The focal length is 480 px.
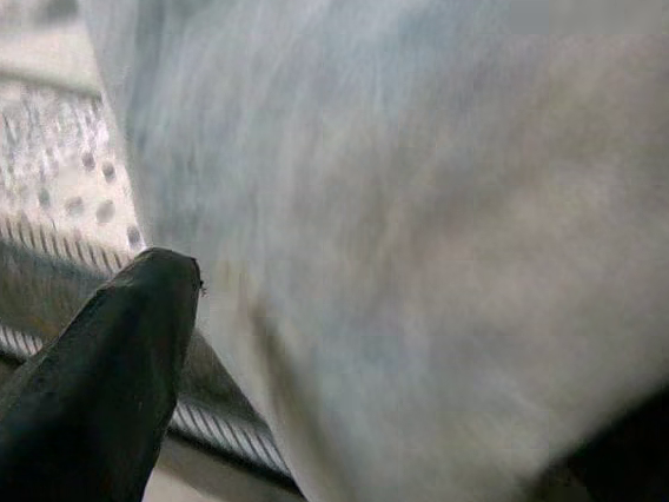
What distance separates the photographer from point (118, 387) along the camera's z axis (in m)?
0.07

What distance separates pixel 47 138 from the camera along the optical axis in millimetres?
209

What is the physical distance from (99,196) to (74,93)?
0.06 m

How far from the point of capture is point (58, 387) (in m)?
0.06

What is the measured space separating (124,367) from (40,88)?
21.6 cm

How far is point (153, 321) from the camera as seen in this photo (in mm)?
76

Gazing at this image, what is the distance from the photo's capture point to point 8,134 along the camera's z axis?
216 mm

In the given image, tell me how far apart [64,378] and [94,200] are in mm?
146

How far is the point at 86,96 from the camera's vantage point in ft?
0.69

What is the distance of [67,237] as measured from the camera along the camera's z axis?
0.18 metres

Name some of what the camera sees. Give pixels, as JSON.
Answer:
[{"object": "pillow fabric", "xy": [417, 230]}]

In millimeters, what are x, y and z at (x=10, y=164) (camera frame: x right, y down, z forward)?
(-143, -38, 206)

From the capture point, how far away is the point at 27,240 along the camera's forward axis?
18.5cm

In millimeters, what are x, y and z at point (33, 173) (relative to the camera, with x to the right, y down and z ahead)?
(-129, -33, 201)
